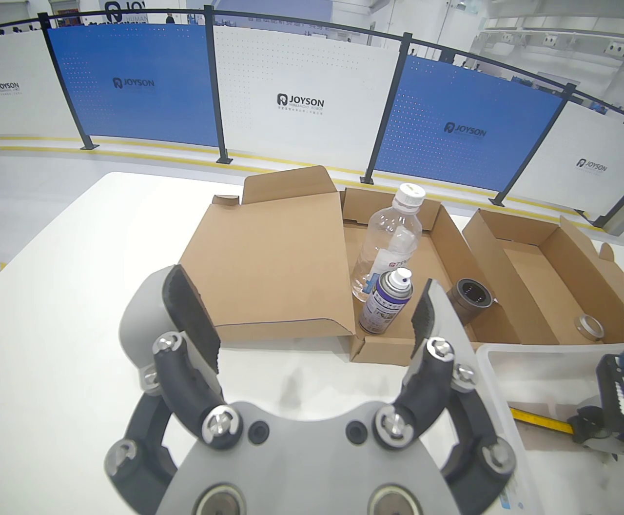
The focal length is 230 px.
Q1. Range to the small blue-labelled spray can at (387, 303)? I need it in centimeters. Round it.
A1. 28cm

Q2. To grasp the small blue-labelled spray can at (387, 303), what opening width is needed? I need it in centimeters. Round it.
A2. 4cm

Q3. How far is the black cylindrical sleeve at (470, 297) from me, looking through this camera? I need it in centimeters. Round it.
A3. 32cm

